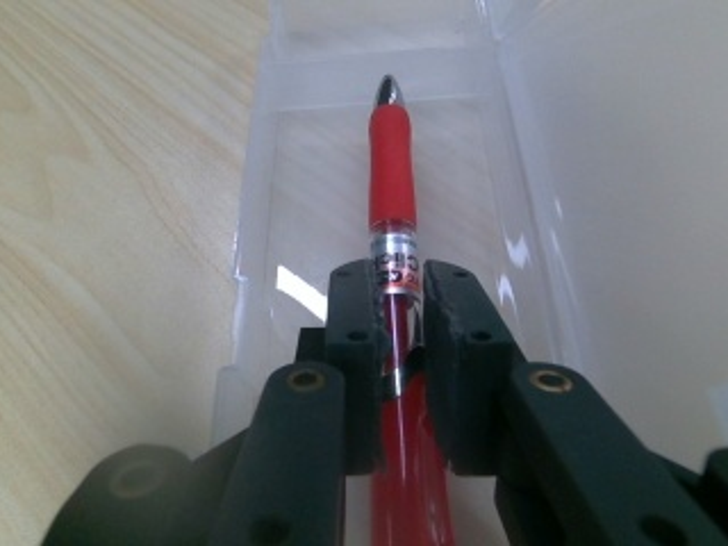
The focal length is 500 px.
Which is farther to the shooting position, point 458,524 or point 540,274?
point 540,274

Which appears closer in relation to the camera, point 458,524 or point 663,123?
point 458,524

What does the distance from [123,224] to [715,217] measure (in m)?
0.170

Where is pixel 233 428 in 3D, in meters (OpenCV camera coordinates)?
(-0.031, 0.037, 0.117)

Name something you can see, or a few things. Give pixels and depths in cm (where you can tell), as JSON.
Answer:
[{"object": "red pen", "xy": [392, 194], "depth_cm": 10.9}, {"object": "clear plastic case", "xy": [260, 205]}]

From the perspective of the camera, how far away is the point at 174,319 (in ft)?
0.432

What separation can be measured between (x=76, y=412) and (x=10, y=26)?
178mm

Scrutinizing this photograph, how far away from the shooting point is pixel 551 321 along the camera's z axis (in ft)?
0.410

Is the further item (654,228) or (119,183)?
(119,183)

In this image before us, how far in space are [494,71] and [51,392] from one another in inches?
6.52

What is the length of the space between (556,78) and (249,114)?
0.341 feet

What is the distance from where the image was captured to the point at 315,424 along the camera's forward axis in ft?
0.202

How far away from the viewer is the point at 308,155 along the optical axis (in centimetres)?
15.6

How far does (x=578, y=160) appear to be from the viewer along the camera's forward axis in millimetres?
149

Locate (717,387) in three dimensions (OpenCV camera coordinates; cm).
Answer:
(8.2, 2.7, 11.5)

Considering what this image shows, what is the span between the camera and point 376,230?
0.105 m

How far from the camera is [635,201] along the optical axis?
141 mm

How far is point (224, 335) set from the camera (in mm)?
129
